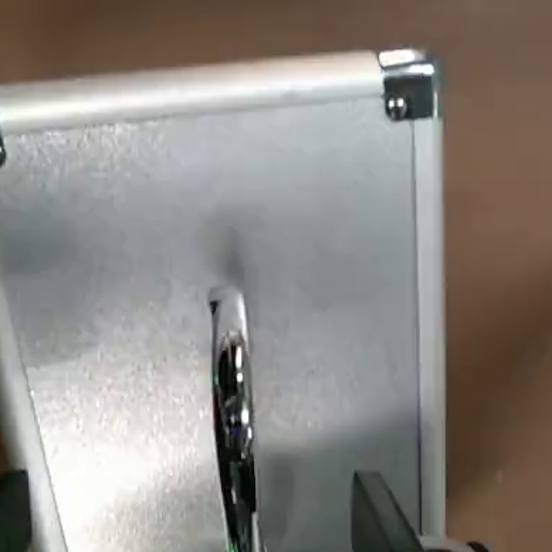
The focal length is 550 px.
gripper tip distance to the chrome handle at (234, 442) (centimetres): 1.6
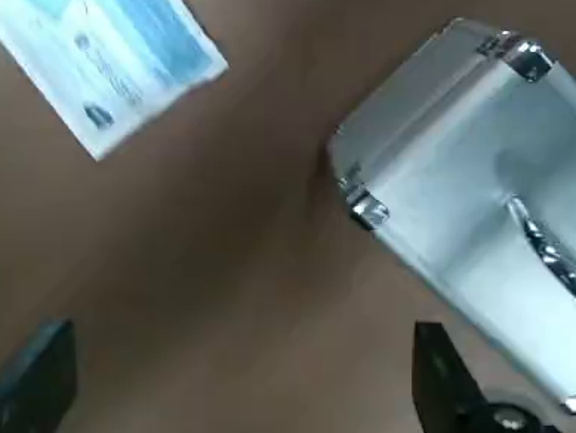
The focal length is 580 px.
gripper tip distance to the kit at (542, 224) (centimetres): 28.0
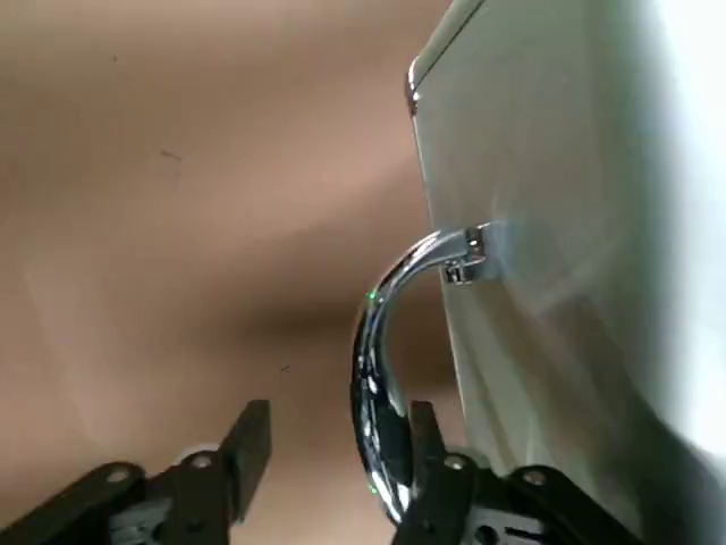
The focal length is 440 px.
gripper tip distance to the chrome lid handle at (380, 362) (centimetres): 2.5
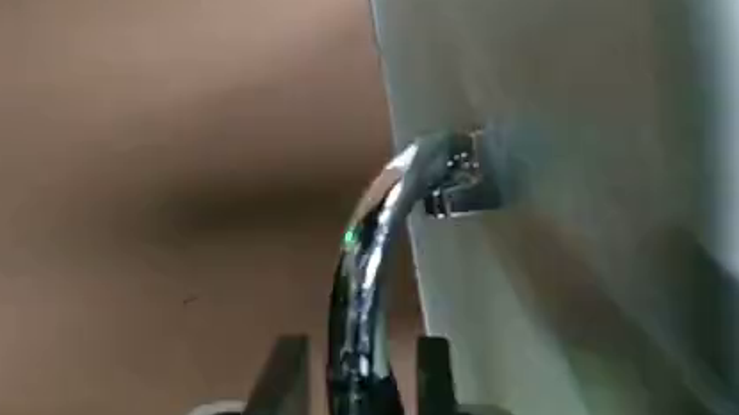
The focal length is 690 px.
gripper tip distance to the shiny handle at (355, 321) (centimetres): 1.8
